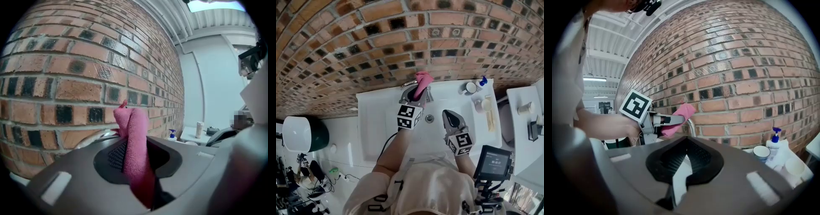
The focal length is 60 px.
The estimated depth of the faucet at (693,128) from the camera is 25 cm.
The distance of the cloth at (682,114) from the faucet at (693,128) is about 8 cm.
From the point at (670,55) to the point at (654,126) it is 50 cm.
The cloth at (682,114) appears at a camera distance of 23 cm.
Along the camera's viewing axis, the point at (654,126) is 16 cm out.
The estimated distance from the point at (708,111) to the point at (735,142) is 21 cm.
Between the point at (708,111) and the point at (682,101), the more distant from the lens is the point at (682,101).
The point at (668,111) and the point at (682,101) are 13 cm apart.
